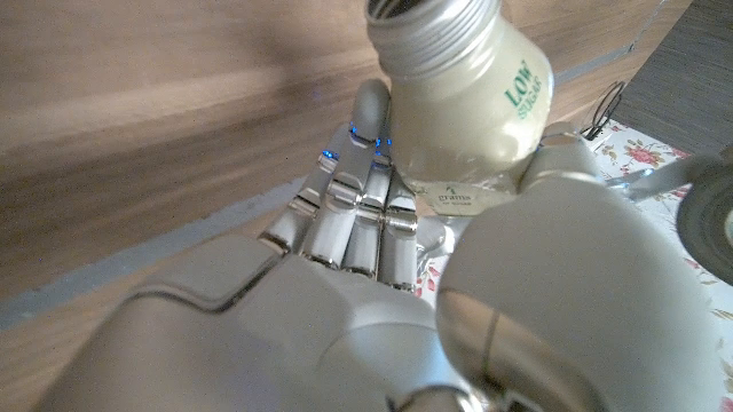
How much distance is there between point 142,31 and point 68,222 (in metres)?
0.09

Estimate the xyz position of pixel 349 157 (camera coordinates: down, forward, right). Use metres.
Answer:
(-0.021, 0.106, -0.005)

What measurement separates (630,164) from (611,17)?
0.56 meters

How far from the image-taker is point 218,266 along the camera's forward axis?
0.214 ft

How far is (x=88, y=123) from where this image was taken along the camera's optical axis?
0.10 m

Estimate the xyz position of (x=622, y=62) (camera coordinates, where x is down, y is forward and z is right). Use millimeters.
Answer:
(-291, 533, 547)

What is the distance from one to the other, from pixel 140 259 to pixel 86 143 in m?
0.07

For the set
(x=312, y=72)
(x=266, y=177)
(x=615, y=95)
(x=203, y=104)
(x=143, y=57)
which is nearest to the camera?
(x=143, y=57)

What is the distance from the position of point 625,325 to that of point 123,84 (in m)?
0.16

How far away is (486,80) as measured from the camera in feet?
0.25

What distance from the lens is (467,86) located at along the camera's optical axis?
7.7cm

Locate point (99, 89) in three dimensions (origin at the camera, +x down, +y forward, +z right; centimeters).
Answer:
(-4.4, 9.8, -10.2)

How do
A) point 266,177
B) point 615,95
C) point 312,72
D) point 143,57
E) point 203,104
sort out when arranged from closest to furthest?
point 143,57 → point 203,104 → point 312,72 → point 266,177 → point 615,95

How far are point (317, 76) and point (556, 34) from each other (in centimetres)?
30.1

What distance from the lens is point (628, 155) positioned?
738 millimetres

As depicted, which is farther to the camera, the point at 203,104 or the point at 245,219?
the point at 245,219

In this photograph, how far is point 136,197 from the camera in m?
0.13

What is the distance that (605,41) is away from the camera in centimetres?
39.6

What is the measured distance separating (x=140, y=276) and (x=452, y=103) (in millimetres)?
197

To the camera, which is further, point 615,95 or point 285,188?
point 615,95

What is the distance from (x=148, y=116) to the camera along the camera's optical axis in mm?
112

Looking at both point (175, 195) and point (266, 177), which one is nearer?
point (175, 195)

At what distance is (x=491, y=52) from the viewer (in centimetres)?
7.5
